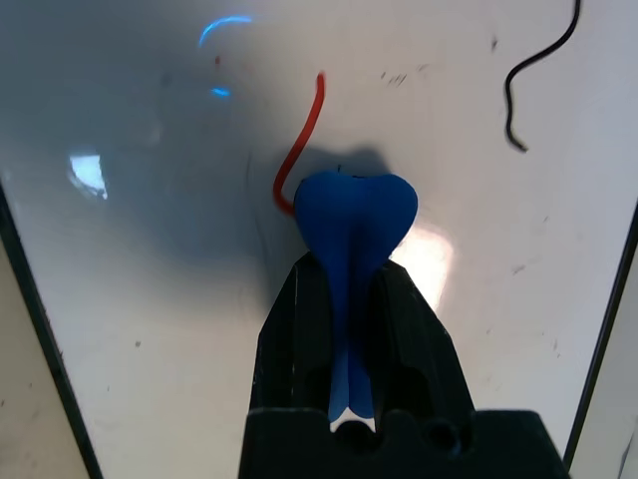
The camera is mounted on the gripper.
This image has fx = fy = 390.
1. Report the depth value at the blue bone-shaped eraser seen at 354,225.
10.6 centimeters
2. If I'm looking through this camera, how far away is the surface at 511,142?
12.0 centimeters
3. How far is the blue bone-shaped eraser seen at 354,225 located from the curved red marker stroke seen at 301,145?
2.8 centimeters
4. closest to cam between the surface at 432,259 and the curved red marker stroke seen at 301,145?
the curved red marker stroke seen at 301,145
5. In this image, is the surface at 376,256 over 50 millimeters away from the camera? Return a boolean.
true
